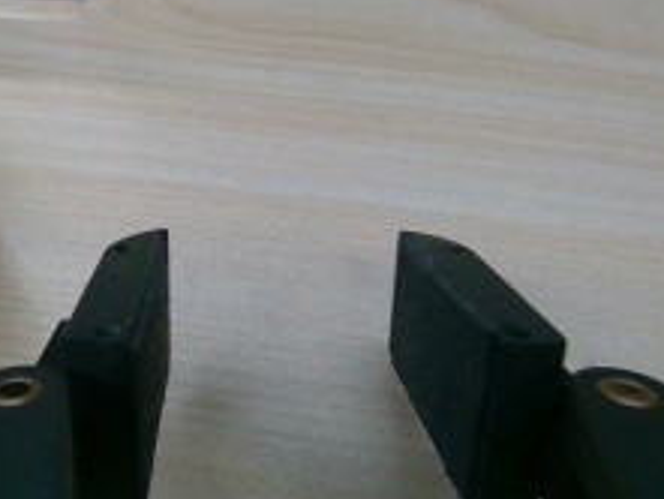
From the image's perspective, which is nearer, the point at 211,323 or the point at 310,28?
the point at 211,323

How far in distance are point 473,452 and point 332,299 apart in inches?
2.09

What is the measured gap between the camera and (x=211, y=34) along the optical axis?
161 mm

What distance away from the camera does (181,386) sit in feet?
0.377

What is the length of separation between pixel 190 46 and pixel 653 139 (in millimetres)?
105

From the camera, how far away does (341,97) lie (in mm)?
150

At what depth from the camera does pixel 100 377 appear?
0.222 feet

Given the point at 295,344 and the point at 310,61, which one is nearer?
the point at 295,344

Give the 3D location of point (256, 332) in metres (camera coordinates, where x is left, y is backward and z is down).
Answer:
(0.014, -0.120, 0.015)

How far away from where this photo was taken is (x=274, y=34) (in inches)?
6.34

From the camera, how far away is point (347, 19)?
0.163 meters

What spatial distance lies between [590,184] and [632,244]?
1.5cm

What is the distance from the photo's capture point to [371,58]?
0.157 metres

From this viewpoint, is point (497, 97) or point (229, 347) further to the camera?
point (497, 97)

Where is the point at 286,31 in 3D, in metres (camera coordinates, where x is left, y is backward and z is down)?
(0.011, -0.162, -0.054)

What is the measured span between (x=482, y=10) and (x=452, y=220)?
0.203 feet

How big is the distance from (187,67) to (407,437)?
100 millimetres

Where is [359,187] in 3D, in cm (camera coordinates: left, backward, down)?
(-0.5, -13.7, -1.3)

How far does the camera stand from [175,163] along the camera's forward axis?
14.1 cm

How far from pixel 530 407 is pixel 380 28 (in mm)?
113

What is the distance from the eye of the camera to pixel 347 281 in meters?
0.126
